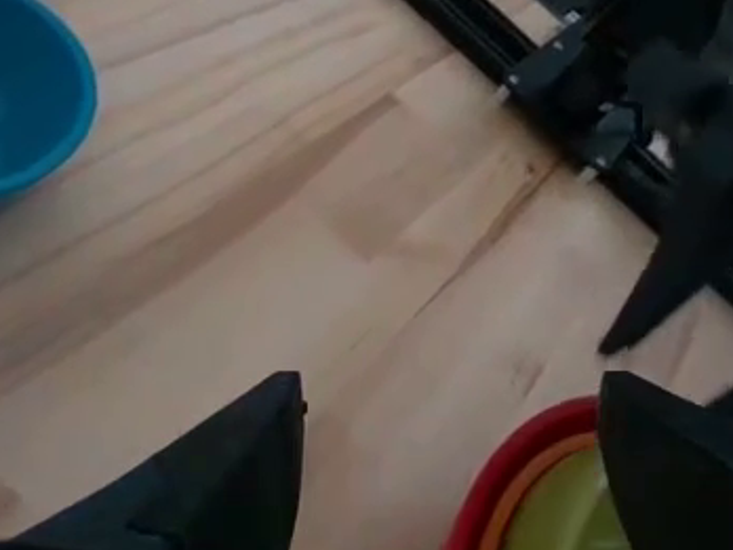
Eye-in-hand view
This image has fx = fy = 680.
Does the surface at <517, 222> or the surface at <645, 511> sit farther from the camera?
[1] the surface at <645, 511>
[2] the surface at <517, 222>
[2]
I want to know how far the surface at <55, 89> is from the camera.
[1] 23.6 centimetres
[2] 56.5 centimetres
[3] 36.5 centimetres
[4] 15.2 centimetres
[3]
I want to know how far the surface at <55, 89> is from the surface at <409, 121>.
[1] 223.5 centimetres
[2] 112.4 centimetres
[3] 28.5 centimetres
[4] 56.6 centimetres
[3]
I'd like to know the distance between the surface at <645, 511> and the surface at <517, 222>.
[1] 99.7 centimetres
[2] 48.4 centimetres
[2]
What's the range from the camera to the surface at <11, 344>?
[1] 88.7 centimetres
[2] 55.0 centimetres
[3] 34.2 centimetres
[3]
